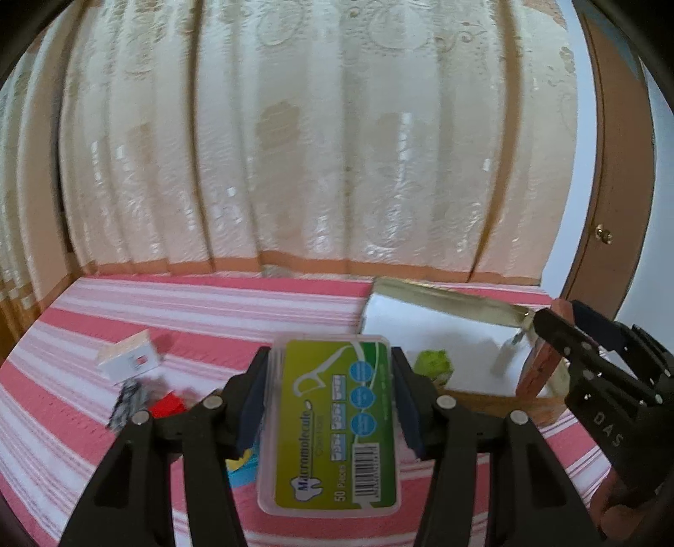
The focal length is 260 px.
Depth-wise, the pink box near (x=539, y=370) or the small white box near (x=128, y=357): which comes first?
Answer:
The pink box.
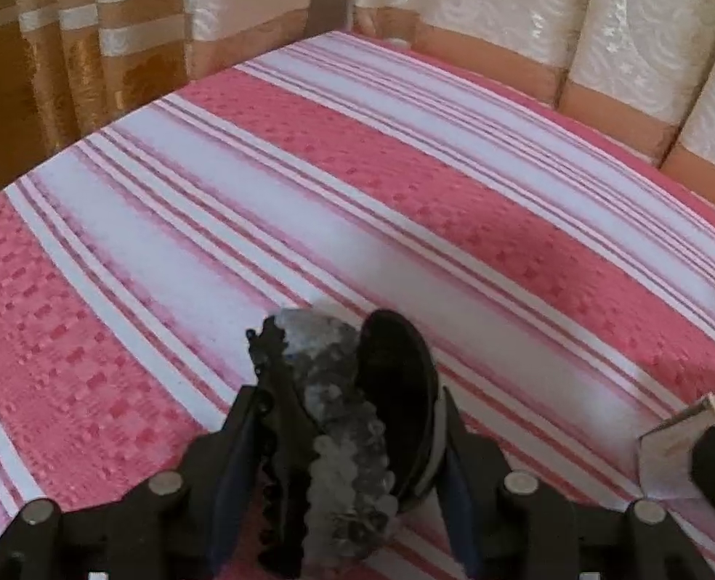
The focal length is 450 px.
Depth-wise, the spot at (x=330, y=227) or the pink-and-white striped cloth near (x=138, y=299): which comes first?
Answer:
The pink-and-white striped cloth near (x=138, y=299).
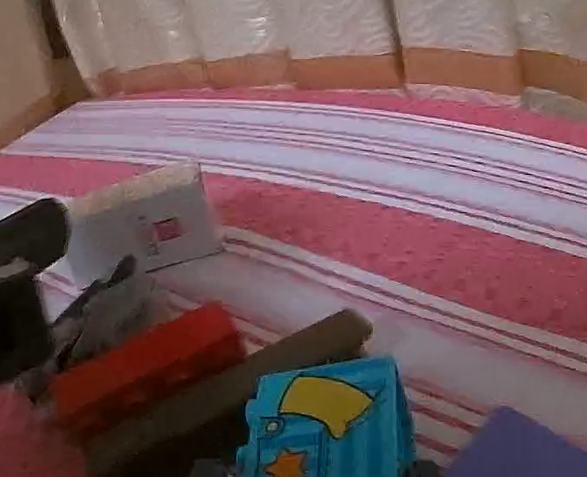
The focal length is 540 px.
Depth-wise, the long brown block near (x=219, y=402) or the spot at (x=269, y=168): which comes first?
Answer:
The long brown block near (x=219, y=402).
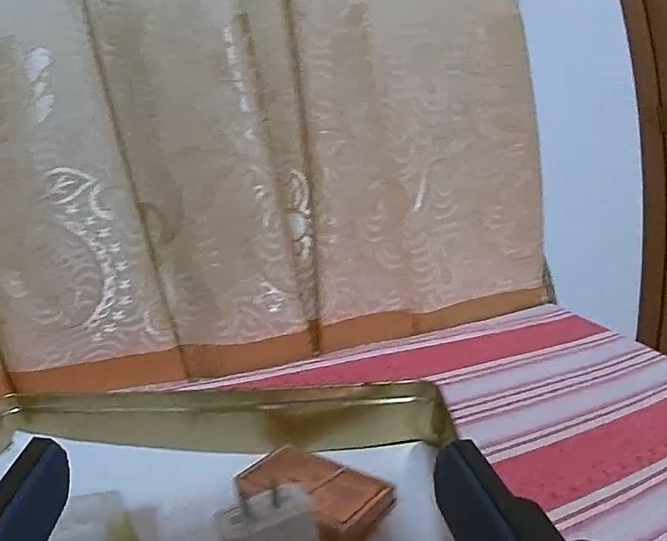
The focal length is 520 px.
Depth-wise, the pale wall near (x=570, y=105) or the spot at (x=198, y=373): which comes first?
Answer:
The spot at (x=198, y=373).
